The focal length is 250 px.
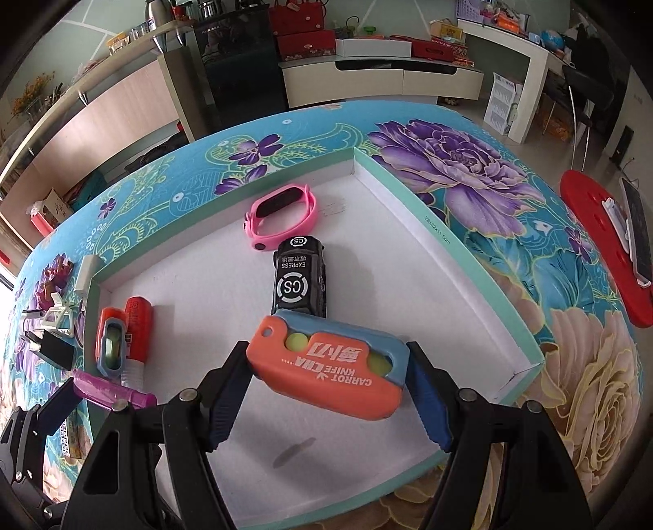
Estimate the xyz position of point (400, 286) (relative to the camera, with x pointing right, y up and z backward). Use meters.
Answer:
(0.052, -0.004, -0.167)

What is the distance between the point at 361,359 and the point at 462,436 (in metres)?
0.052

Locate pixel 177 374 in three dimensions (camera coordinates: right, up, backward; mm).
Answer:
(-106, -67, -147)

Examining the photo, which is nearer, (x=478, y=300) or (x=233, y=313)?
(x=478, y=300)

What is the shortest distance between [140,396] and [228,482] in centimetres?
7.6

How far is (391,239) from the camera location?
7.38 inches

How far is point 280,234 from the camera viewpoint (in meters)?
0.181

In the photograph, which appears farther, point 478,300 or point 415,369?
point 478,300

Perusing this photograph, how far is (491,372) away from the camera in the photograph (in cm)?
13.0

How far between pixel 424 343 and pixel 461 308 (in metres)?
0.038

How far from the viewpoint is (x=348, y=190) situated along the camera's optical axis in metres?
0.220

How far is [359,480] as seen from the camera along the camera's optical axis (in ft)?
0.354

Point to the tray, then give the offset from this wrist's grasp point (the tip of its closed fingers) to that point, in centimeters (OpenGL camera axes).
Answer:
(469, 261), offset (9.2, 4.9, -1.4)

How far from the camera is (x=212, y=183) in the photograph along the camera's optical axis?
24.8 centimetres

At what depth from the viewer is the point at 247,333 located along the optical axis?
15.9 centimetres

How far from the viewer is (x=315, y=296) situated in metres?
0.141

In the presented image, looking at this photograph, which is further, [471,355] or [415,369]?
[471,355]

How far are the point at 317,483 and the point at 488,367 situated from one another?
0.422 ft
